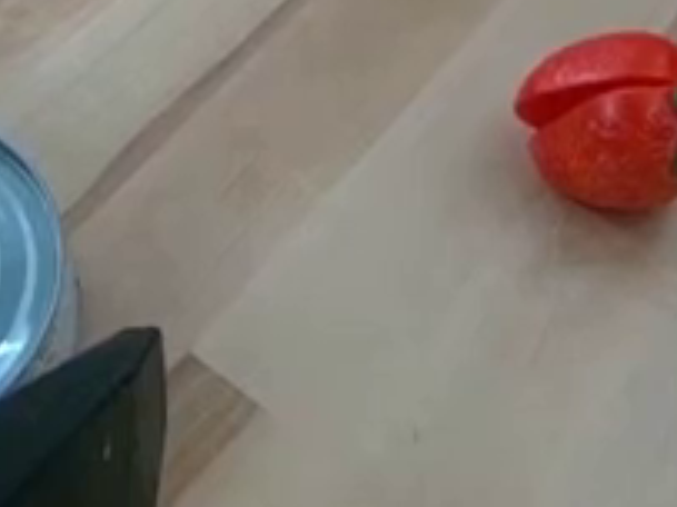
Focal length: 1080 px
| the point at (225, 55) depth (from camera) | 0.303 m |
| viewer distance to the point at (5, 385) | 0.225 m |
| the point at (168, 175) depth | 0.285 m |
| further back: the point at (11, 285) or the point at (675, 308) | the point at (675, 308) |
